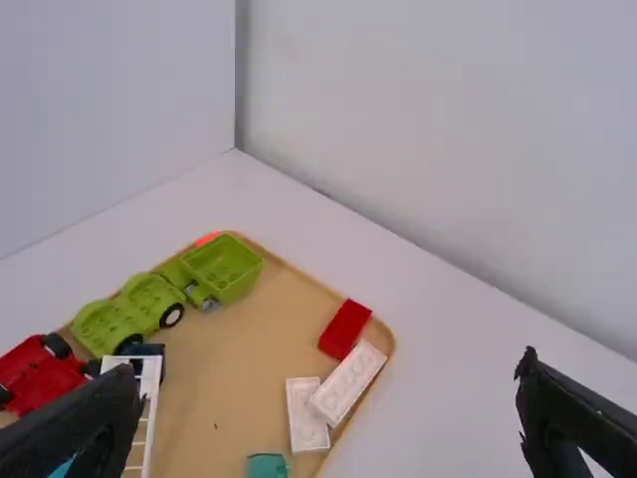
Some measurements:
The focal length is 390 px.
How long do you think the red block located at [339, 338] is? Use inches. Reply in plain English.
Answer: Maybe 2.6 inches.
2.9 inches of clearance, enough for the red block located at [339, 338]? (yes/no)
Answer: Yes.
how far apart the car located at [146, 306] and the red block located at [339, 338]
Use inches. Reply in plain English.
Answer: The distance is about 7.6 inches.
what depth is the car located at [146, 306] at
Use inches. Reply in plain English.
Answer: 14.9 inches from the camera.
